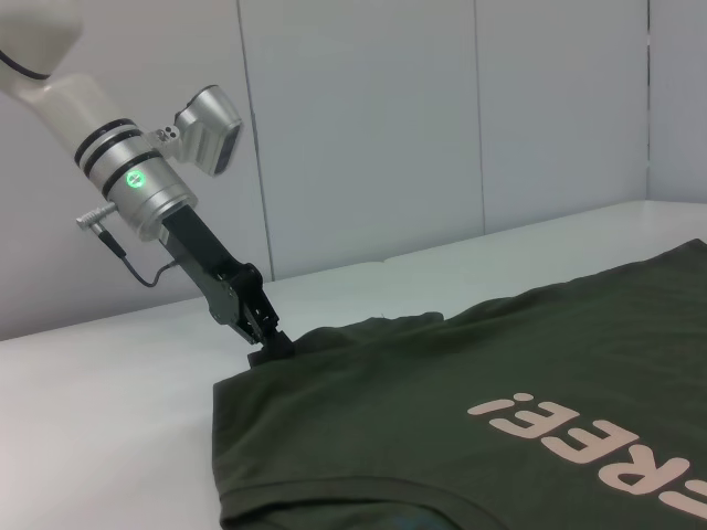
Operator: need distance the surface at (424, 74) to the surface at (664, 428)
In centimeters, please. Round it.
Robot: Approximately 71 cm
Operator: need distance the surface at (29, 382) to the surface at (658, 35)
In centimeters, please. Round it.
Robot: Approximately 114 cm
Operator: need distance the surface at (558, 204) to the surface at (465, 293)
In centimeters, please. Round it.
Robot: Approximately 49 cm
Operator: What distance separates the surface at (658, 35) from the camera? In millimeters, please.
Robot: Approximately 1198 mm
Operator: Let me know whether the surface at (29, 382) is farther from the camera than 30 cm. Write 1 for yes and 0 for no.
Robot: 1
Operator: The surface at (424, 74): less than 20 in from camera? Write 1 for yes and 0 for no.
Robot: 0
